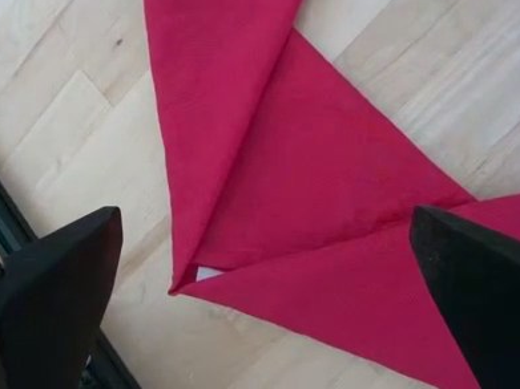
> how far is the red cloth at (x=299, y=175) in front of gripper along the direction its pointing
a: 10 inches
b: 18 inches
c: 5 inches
c
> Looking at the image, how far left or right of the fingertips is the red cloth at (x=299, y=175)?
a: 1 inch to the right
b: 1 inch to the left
a
